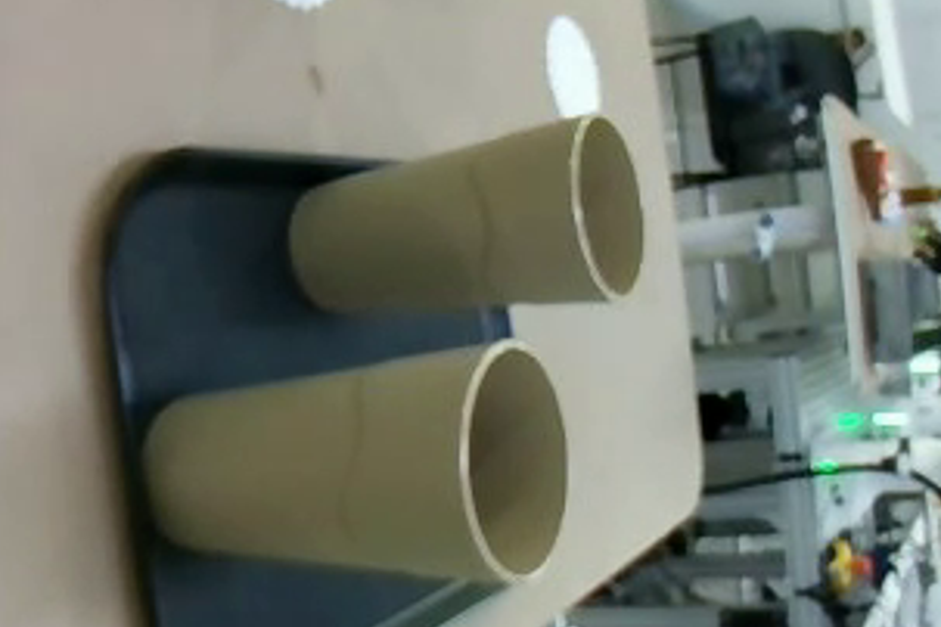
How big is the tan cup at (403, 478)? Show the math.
Real span ≈ 16.7 cm
Edge pixels: (155, 520), (566, 452)
Apparent span = √((566 - 155)² + (520 - 452)²) = 417 px
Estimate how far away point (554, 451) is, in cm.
43.1
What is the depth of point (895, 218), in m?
2.206
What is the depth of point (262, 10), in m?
0.551
